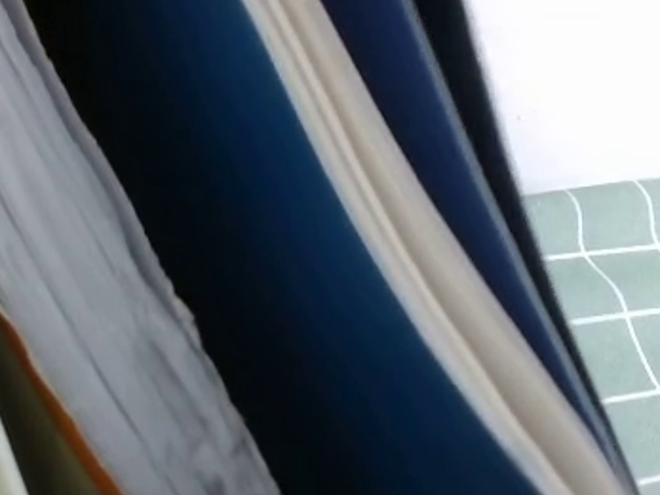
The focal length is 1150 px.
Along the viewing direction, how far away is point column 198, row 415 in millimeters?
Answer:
124 mm
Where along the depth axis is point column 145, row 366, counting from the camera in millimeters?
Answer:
126 mm
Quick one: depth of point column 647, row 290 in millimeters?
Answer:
601 mm
